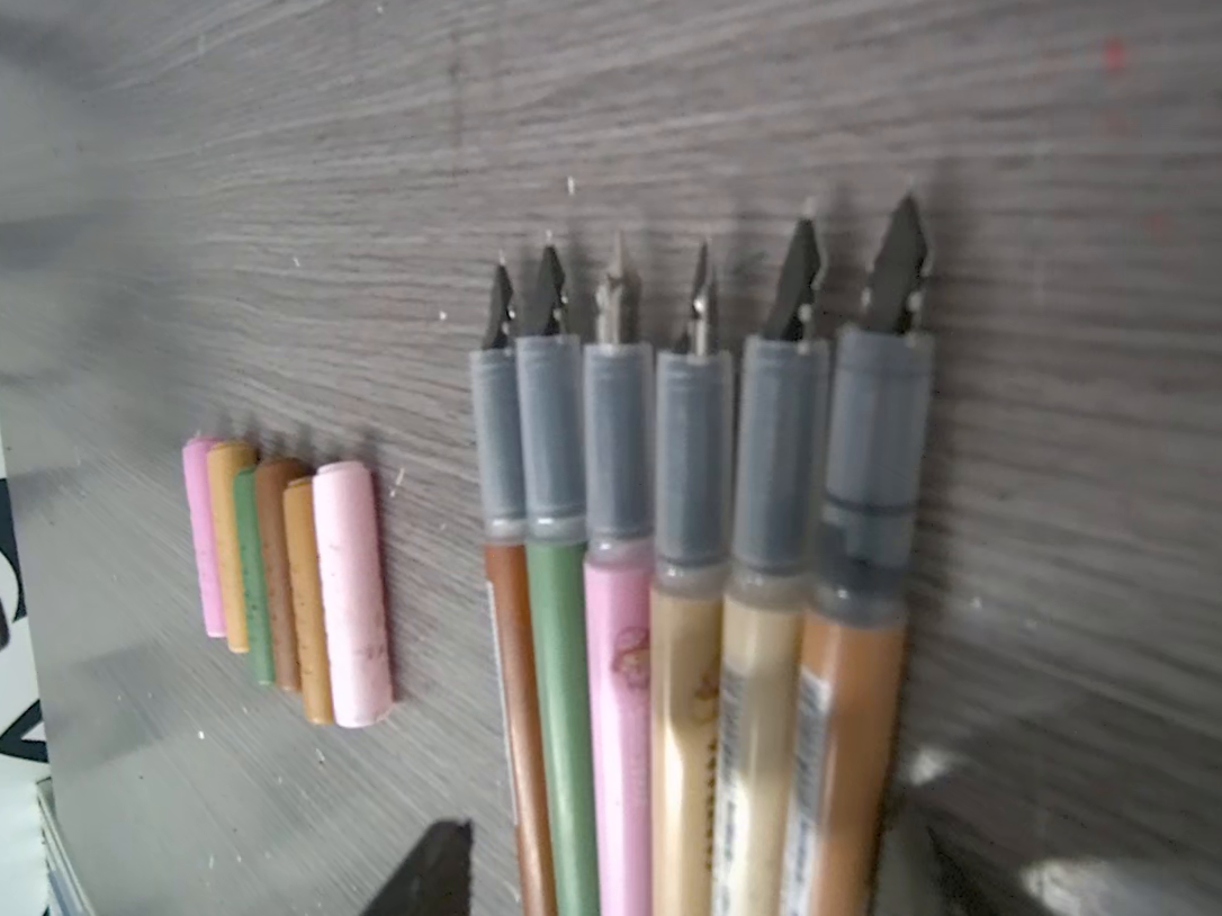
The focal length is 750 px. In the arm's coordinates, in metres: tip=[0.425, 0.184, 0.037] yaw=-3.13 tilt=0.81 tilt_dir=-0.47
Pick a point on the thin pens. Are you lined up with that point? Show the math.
Thin pens: at (677, 679)
Where the gripper would land if it went straight down: (721, 824)
Error right in the image ≈ -0.007 m
Error up in the image ≈ 0.017 m
Image right, in the arm's axes = (cos(yaw), sin(yaw)) = (cos(-3.13), sin(-3.13)) = (-1.000, -0.012)
Image up, in the arm's axes = (-sin(yaw), cos(yaw)) = (0.012, -1.000)
Move = error right · image right + error up · image up = -0.007 · (-1.000, -0.012) + 0.017 · (0.012, -1.000) = (0.007, -0.017) m
Goal = tip + move = (0.425, 0.184) + (0.007, -0.017) = (0.432, 0.167) m
Length of the move = √(0.007² + (-0.017)²) = 0.018 m
Lined up (within 0.02 m)? 0.018 < 0.02, so yes
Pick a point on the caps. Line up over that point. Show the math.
Caps: at (287, 580)
Where the gripper would land if it went straight down: (721, 824)
Error right in the image ≈ -0.141 m
Error up in the image ≈ 0.002 m
Image right, in the arm's axes = (cos(yaw), sin(yaw)) = (cos(-3.13), sin(-3.13)) = (-1.000, -0.012)
Image up, in the arm's axes = (-sin(yaw), cos(yaw)) = (0.012, -1.000)
Move = error right · image right + error up · image up = -0.141 · (-1.000, -0.012) + 0.002 · (0.012, -1.000) = (0.141, 0.000) m
Goal = tip + move = (0.425, 0.184) + (0.141, 0.000) = (0.566, 0.184) m
Length of the move = √(0.141² + 0.000²) = 0.141 m
Already lined up (within 0.02 m)? 0.141 ≥ 0.02, so no
